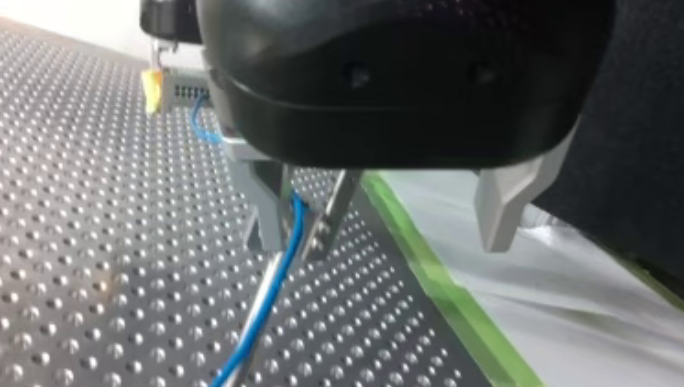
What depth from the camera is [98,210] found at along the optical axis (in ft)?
1.232

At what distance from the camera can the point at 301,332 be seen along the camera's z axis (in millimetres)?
337

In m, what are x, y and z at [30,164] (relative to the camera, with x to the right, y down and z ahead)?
(-0.221, -0.021, 0.398)

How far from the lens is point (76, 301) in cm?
28.9

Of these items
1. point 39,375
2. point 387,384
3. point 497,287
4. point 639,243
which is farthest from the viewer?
point 639,243

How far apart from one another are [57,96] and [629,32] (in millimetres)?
711

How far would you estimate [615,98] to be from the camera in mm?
777

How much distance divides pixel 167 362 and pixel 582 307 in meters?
0.432

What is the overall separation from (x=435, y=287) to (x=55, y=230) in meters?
0.288

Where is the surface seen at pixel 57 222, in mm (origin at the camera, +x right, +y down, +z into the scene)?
(-175, 18, 345)

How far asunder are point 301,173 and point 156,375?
35.1 cm

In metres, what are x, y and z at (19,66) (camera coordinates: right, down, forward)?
(-0.323, -0.127, 0.565)

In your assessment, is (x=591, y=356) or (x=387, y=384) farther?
(x=591, y=356)

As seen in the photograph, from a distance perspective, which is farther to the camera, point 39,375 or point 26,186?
point 26,186

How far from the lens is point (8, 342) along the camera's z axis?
0.820ft

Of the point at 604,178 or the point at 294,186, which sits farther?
the point at 604,178

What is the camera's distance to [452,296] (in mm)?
462

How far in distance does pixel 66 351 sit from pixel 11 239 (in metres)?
0.093

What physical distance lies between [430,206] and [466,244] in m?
0.087

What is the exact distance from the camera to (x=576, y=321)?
52.3 cm

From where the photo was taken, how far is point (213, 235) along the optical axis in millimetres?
403

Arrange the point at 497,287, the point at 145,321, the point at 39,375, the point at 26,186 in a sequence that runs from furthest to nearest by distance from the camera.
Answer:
the point at 497,287, the point at 26,186, the point at 145,321, the point at 39,375

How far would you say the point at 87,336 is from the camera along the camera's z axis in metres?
0.274
